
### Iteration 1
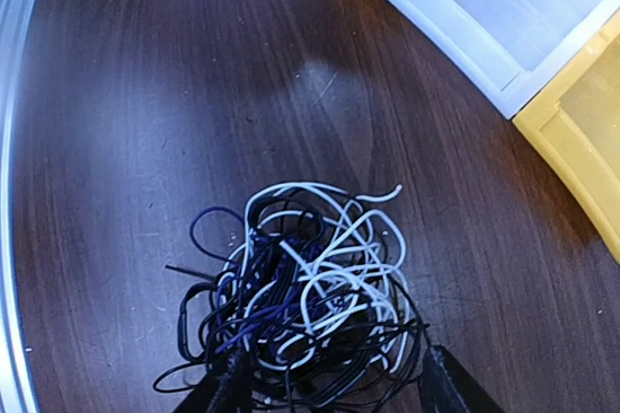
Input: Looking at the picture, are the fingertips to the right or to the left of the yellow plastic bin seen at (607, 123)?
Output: left

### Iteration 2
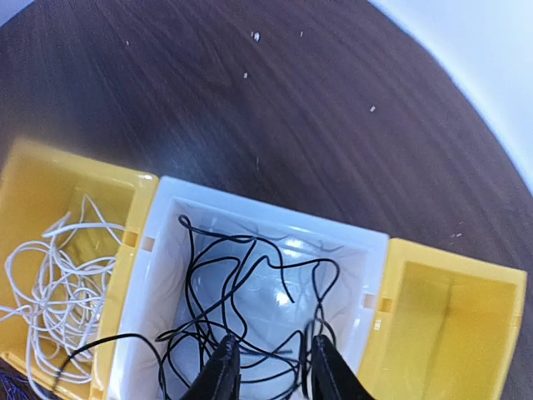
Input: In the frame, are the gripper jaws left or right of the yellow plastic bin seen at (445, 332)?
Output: left
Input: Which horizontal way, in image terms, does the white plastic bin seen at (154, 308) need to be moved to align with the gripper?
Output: right
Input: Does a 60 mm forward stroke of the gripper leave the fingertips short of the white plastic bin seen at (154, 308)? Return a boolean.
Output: false
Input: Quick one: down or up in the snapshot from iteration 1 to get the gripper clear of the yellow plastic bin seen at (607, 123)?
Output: down
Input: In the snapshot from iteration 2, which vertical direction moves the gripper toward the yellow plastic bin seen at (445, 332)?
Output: down
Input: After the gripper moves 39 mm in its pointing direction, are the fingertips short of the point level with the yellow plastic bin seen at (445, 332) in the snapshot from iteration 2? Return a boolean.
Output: true
